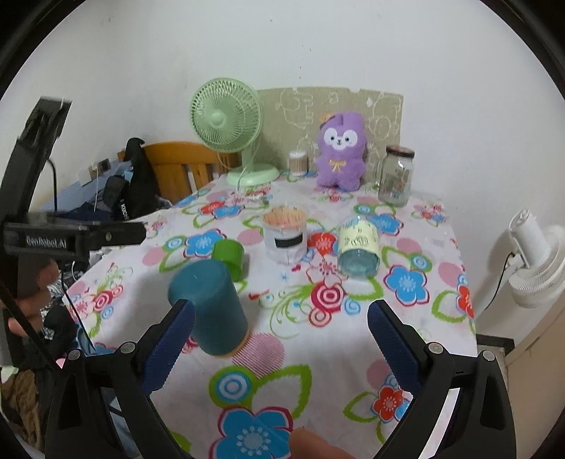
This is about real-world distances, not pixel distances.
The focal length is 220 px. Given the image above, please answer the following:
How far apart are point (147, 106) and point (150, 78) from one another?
153 mm

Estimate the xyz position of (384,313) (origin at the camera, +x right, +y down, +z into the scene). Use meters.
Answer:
(0.051, 0.036, 0.095)

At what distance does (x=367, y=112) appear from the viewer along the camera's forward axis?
507mm

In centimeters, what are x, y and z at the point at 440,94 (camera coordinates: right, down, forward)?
(43.6, -39.9, 36.7)

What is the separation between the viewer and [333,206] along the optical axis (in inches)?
19.63

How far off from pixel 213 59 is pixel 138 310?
0.828m

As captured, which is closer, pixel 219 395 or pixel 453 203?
pixel 219 395

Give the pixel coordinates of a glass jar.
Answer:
(395,176)

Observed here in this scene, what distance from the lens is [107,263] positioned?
36.9cm

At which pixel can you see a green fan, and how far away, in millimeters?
(230,127), 492 millimeters

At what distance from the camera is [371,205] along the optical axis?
497 mm

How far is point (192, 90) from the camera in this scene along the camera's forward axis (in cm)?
67.3

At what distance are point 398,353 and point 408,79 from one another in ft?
2.135

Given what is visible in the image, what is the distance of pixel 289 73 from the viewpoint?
1.716ft

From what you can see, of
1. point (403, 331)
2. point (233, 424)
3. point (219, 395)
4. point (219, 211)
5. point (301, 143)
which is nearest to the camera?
point (403, 331)

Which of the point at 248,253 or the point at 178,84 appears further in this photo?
the point at 178,84

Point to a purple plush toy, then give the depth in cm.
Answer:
(340,155), 52.2 cm

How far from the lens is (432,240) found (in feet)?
1.217

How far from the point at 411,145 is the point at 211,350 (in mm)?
666

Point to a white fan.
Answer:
(533, 257)

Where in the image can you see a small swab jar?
(297, 162)

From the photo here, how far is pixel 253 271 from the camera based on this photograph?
339 millimetres
